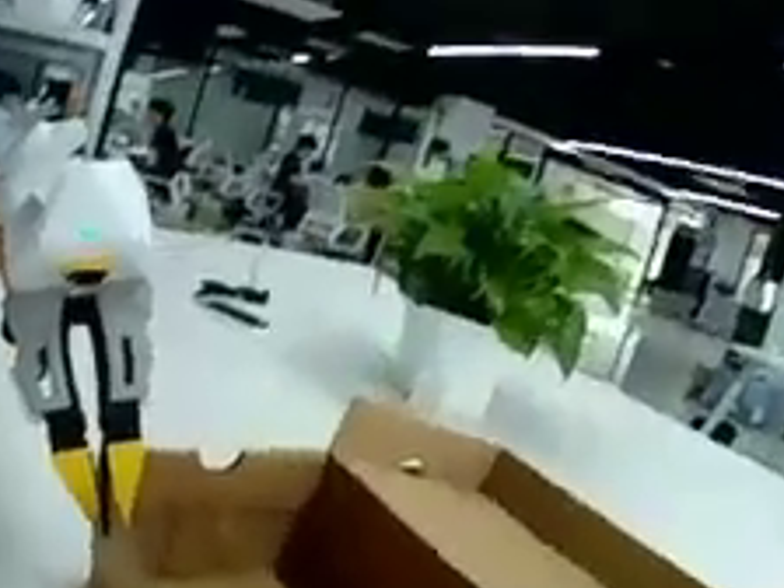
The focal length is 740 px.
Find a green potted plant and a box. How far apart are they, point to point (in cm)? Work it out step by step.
Green potted plant: pixel (502, 264), depth ≈ 89.9 cm
Box: pixel (407, 551), depth ≈ 39.7 cm
Difference across the image ≈ 22.8 cm
Depth difference = 89.9 - 39.7 = 50.2 cm
Total distance = √(difference across the image² + depth difference²) = √(22.8² + 50.2²) = 55.1 cm
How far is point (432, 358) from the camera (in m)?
0.949
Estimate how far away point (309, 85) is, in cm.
558.2
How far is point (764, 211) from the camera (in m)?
5.258
